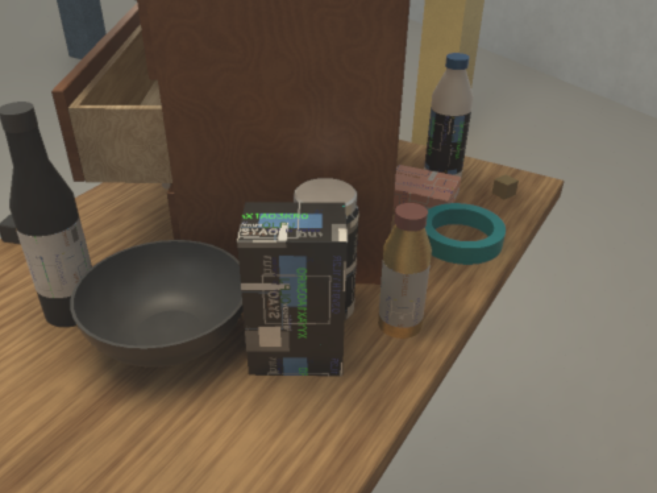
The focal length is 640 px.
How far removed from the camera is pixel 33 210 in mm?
591

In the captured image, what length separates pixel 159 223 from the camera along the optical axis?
842 mm

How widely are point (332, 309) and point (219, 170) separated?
197 millimetres

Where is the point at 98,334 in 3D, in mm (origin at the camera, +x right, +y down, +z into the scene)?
(-228, 87, 628)

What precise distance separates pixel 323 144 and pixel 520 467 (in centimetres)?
113.5

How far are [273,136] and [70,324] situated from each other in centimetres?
29.1

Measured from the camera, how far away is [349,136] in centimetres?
63.7

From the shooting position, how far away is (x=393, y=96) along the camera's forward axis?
614 millimetres

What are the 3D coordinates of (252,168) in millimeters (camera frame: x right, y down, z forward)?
(-78, -80, 657)

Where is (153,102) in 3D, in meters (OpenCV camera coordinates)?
(-0.235, -0.193, 0.862)

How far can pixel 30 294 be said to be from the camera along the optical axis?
0.715m

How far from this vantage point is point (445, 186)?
873 mm

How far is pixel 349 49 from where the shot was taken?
1.934 feet

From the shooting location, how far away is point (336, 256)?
0.538 meters

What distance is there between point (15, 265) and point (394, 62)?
1.651 feet

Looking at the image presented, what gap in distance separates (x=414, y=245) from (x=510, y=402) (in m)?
1.182

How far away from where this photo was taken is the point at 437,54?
2613 millimetres
